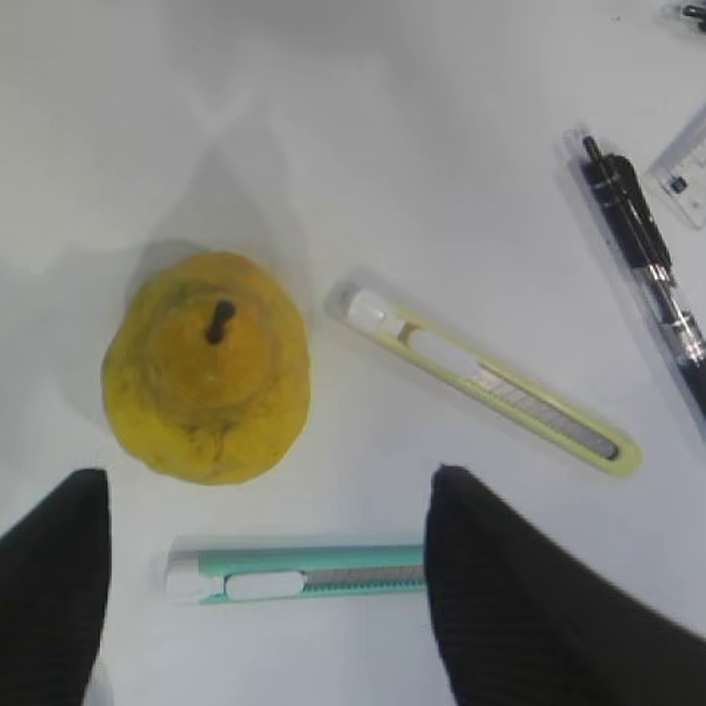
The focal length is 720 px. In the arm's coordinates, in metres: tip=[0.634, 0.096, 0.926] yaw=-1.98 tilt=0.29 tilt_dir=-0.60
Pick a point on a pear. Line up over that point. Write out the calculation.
Pear: pixel (208, 369)
Where the gripper would land: (249, 415)
Gap right in the image ≈ -0.011 m
Gap up in the image ≈ 0.016 m
Image right, in the arm's axes = (cos(yaw), sin(yaw)) = (cos(-1.98), sin(-1.98)) = (-0.398, -0.917)
Image up, in the arm's axes = (-sin(yaw), cos(yaw)) = (0.917, -0.398)
Move = gap right × image right + gap up × image up = -0.011 × (-0.398, -0.917) + 0.016 × (0.917, -0.398) = (0.019, 0.004) m
Target = tip + move = (0.634, 0.096) + (0.019, 0.004) = (0.653, 0.100) m
Distance to move = √(0.019² + 0.004²) = 0.019 m
Lined up before moving (within 0.02 m)? 0.019 < 0.02, so yes
